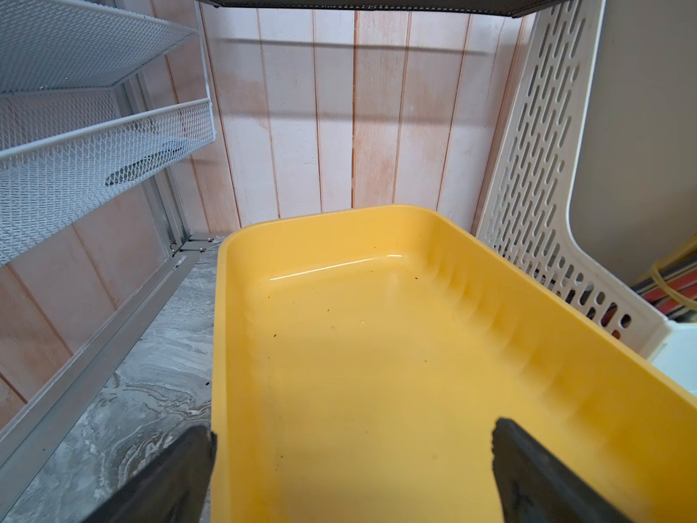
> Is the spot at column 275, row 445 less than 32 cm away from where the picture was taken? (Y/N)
Y
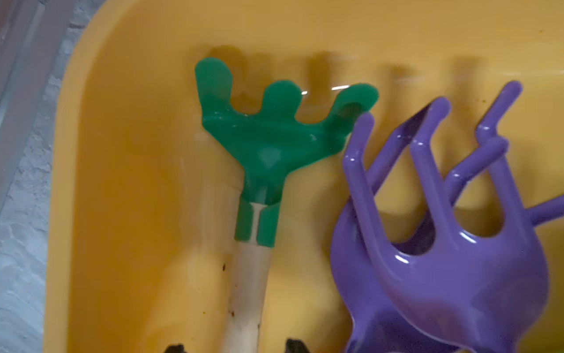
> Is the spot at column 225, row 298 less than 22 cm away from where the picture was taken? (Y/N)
Y
